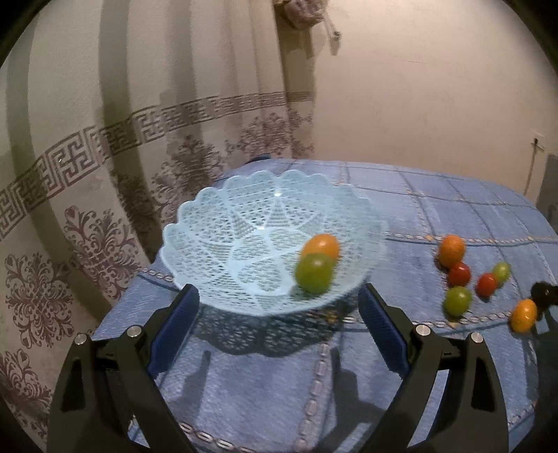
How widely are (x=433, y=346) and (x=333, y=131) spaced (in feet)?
3.726

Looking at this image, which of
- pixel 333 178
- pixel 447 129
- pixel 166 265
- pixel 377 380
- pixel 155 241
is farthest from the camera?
pixel 447 129

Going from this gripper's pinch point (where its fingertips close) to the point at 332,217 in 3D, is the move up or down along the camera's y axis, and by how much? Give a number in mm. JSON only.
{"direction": "up", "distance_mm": 47}

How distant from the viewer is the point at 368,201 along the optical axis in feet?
0.702

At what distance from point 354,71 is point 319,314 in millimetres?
1113

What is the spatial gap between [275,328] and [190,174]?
374 mm

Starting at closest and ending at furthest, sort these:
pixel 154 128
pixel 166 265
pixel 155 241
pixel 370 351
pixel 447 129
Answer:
pixel 370 351 → pixel 166 265 → pixel 154 128 → pixel 155 241 → pixel 447 129

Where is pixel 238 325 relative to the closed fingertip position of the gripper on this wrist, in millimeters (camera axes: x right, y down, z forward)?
(-33, 50, 41)

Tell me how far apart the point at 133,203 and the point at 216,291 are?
245mm

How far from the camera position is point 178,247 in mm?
201

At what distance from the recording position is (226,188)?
0.908 ft

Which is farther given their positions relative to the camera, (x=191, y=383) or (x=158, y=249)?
(x=158, y=249)

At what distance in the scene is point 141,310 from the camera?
0.182 meters

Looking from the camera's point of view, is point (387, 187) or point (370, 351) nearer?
point (370, 351)

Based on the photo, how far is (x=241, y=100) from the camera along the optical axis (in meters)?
0.509

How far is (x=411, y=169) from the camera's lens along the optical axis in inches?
17.20

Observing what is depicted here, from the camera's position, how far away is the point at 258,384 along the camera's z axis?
127 millimetres

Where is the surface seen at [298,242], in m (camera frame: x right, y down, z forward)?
(0.026, 0.017, 0.252)

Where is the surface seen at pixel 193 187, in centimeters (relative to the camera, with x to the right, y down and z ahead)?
(-18.1, -8.9, 43.8)

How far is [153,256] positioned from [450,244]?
45.9 cm

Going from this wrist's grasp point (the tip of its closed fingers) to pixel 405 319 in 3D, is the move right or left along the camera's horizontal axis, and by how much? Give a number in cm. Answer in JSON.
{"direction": "right", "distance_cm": 5.5}

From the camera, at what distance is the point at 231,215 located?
276 millimetres

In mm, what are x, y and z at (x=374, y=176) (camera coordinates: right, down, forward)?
(200, -107, 398)

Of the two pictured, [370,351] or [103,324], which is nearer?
[370,351]

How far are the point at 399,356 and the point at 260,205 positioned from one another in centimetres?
25.3

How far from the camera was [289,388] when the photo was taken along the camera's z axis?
12.3 cm

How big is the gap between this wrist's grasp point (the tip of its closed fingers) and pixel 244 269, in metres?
0.101
